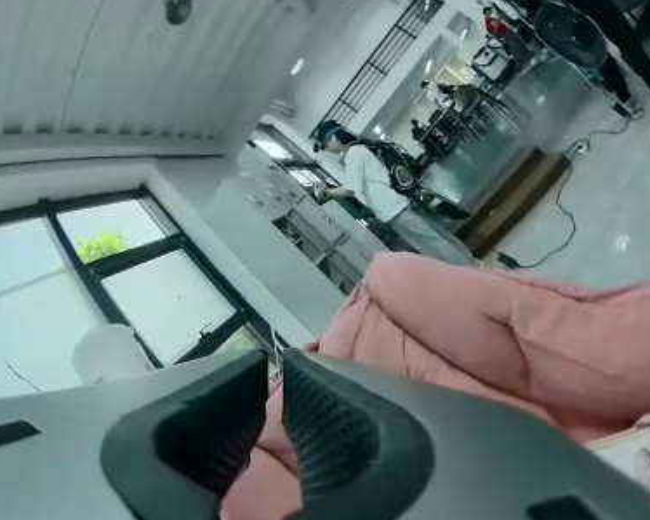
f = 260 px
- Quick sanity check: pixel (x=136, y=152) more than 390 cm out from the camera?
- No.
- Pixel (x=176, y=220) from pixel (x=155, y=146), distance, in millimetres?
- It comes to 758 mm.
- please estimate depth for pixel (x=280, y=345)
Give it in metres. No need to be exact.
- About 2.18 m from the camera.
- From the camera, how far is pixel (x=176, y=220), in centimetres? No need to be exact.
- Maybe 208 cm.
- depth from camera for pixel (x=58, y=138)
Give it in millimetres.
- Around 1186 mm.
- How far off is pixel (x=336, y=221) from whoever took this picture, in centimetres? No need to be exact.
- Roughly 200 cm.
